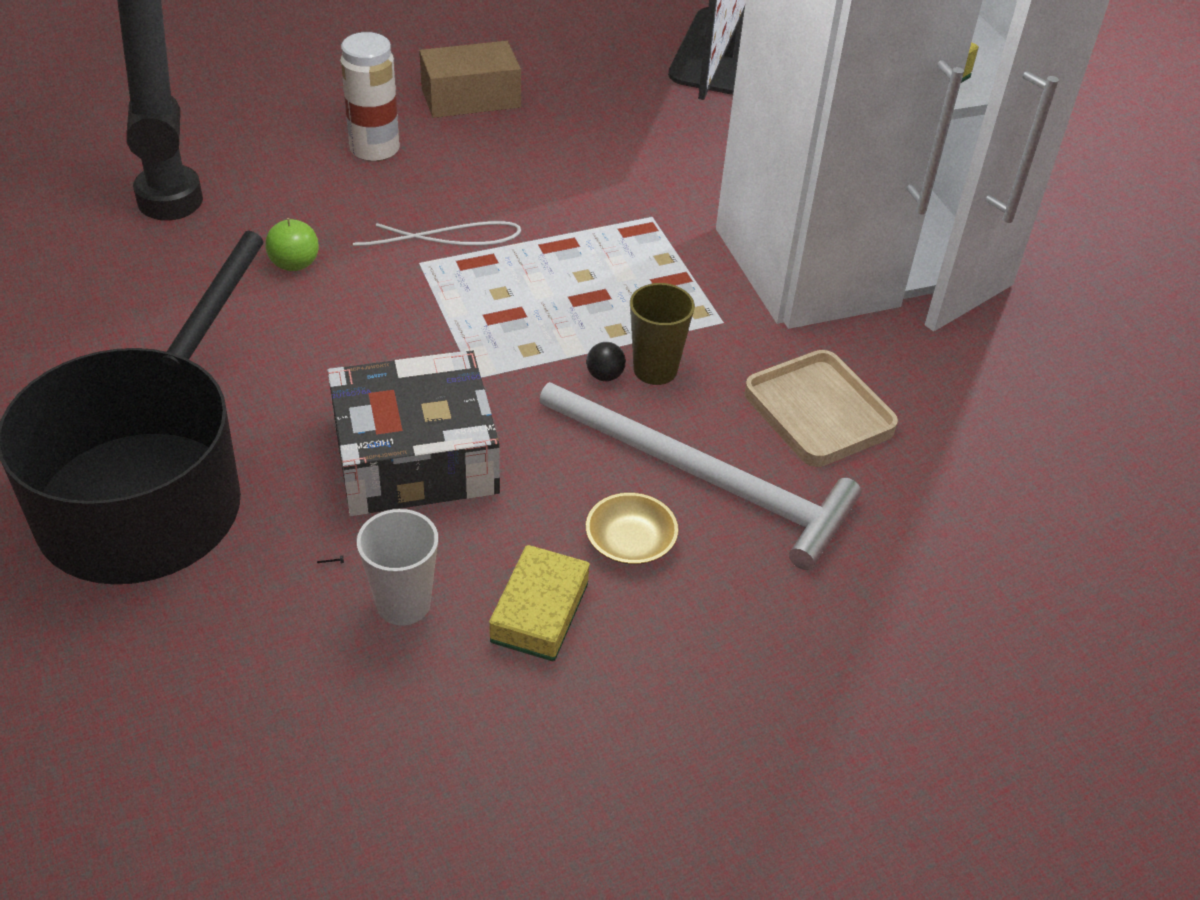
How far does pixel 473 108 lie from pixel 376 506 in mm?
717

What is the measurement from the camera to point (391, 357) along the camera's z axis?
147.8 centimetres

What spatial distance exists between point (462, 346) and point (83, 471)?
1.357 feet

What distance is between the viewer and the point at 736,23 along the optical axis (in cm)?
182.0

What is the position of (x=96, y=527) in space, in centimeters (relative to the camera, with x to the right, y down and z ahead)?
(-44.0, 6.8, 118.6)

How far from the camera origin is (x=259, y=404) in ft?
4.654

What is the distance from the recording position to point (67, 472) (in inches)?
52.54

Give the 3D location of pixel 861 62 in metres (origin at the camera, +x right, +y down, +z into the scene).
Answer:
(0.251, -0.373, 1.306)

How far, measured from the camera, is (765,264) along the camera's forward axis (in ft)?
5.067

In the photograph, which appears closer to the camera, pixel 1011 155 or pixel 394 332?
pixel 1011 155

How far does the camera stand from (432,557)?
3.860 ft

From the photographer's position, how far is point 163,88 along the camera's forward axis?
1.526 metres

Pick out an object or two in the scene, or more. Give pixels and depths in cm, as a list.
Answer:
- jar [370, 96]: 165.9 cm

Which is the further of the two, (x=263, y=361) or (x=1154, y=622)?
(x=263, y=361)

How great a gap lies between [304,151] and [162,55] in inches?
10.52

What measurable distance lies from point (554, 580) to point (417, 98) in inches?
34.44

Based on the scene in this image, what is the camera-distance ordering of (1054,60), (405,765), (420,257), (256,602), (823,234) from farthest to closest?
(420,257) → (823,234) → (1054,60) → (256,602) → (405,765)

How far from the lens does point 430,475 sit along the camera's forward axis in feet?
4.276
